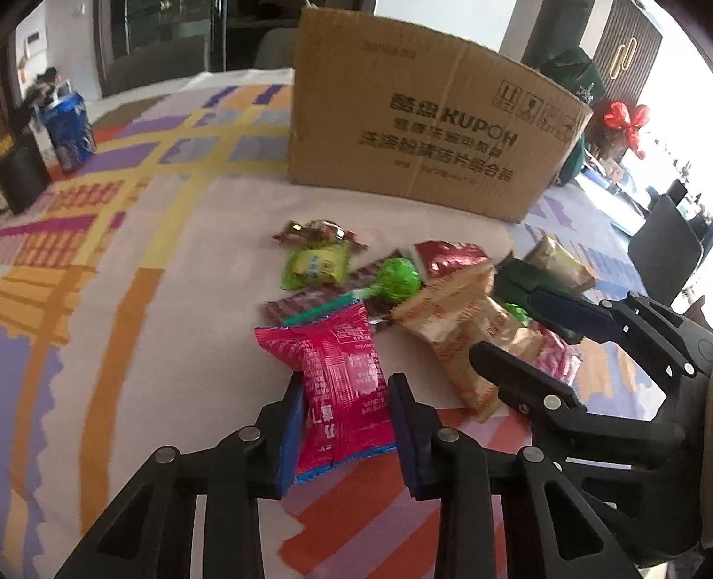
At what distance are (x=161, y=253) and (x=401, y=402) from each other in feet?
0.611

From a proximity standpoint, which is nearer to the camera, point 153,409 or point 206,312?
point 153,409

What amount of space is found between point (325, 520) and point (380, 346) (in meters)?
0.100

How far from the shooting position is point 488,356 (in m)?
0.117

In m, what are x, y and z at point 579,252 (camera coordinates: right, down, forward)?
(0.271, -0.050, 0.273)

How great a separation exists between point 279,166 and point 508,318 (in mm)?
230

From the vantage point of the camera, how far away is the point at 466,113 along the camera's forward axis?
0.170 metres

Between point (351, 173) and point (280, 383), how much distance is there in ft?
0.557

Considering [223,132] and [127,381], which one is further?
[223,132]

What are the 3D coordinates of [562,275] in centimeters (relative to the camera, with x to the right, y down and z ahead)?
(16.2, -1.3, 18.4)

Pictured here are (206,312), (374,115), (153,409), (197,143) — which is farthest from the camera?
(197,143)

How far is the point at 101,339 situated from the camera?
12.8 centimetres

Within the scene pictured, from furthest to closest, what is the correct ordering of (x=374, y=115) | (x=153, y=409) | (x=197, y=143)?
(x=197, y=143) > (x=374, y=115) > (x=153, y=409)

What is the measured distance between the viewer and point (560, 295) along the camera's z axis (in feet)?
0.422

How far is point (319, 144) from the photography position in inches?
7.83

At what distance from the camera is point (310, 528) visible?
99mm

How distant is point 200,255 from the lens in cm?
17.7

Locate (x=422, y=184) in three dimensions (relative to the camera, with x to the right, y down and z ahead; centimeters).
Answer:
(5.6, -9.0, 23.0)

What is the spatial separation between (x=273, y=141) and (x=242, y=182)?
86 mm

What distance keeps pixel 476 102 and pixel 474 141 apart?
0.034 metres

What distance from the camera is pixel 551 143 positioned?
0.176 metres

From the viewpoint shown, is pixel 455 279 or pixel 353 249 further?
pixel 353 249

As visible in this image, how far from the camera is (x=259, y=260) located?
7.15 inches
